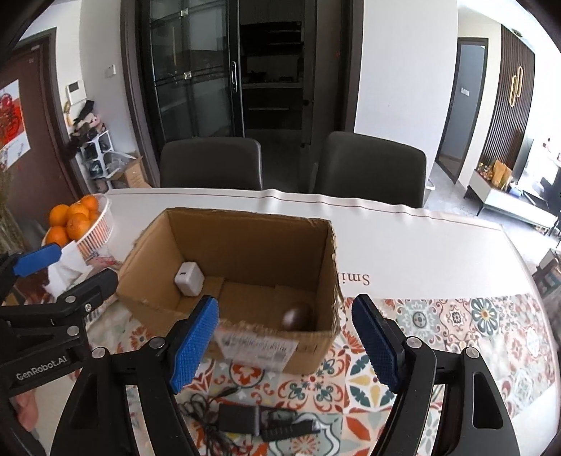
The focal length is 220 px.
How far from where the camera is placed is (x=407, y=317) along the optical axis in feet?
1.031

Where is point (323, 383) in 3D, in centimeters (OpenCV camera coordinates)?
(5.8, 21.2, 24.7)

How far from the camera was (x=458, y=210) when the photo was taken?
6.023 ft

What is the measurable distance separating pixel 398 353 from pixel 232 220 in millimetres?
250

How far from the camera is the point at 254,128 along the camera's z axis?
3.184m

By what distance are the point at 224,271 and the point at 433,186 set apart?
1.940 metres

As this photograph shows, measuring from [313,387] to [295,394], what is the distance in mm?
28

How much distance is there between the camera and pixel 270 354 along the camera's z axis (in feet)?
0.647

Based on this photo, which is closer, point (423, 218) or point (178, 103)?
point (423, 218)

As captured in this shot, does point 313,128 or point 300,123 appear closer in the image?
point 313,128

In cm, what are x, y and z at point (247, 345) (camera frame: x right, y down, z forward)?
(-3.2, 10.9, 18.7)

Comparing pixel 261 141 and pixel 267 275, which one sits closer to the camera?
pixel 267 275

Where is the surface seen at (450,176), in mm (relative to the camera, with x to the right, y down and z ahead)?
(2423, -781, 2441)

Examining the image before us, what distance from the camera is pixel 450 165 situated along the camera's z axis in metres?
2.751

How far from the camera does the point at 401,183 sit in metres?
0.671

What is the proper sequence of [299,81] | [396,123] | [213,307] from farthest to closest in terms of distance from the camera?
[299,81]
[396,123]
[213,307]

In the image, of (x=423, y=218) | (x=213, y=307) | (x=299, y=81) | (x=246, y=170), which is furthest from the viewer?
(x=299, y=81)

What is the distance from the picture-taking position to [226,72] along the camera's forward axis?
1.144m

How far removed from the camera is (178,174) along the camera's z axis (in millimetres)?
666

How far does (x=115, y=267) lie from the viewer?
1.138 feet

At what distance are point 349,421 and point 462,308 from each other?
30.6cm

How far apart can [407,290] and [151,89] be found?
6.155 ft

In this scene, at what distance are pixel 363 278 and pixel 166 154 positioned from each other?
0.695 meters
